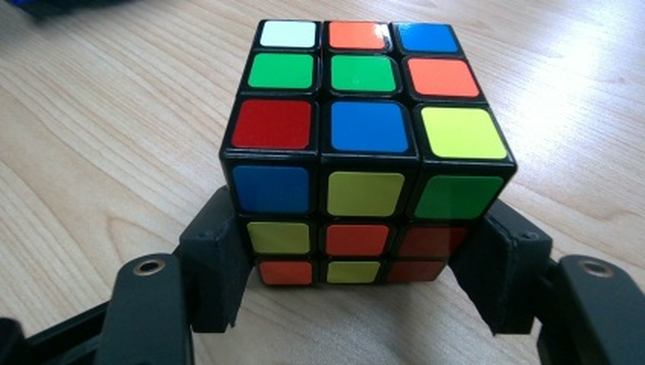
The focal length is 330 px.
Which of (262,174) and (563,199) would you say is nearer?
(262,174)

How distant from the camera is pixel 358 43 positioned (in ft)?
0.254

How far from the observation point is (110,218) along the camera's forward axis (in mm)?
117

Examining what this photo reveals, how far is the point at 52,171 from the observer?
127 mm

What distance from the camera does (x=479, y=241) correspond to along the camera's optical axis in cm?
7.5

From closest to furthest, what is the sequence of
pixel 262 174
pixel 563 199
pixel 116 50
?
1. pixel 262 174
2. pixel 563 199
3. pixel 116 50

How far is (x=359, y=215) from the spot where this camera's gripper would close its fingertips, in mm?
43

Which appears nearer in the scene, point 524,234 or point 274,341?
point 524,234

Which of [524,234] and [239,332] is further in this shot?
[239,332]

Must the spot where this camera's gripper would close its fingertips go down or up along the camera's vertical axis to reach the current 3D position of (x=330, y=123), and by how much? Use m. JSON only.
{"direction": "up", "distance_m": 0.017}

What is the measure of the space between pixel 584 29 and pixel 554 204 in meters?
0.156

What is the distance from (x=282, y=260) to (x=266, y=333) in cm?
3.1

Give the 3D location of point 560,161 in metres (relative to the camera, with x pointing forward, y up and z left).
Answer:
(0.146, 0.009, -0.107)

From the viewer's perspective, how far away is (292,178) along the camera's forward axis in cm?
6.1

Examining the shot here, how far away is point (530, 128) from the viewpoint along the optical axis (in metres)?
0.157

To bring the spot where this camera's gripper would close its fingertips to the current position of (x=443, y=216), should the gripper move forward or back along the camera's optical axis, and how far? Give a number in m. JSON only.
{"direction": "back", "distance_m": 0.043}

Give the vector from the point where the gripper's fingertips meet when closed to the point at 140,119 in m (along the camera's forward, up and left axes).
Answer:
(0.033, 0.034, 0.088)

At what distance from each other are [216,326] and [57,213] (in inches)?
3.51

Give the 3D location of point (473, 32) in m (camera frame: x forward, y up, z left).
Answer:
(0.204, 0.093, -0.095)

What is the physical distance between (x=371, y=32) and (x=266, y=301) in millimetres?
84

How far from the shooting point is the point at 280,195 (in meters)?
0.065

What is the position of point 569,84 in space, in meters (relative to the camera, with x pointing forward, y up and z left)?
(0.180, 0.054, -0.136)

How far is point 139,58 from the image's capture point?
0.169 metres

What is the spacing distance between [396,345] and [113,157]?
0.126 m

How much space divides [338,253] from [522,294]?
0.040 metres

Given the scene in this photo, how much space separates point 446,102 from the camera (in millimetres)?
67

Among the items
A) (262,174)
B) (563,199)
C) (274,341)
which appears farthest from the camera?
(563,199)
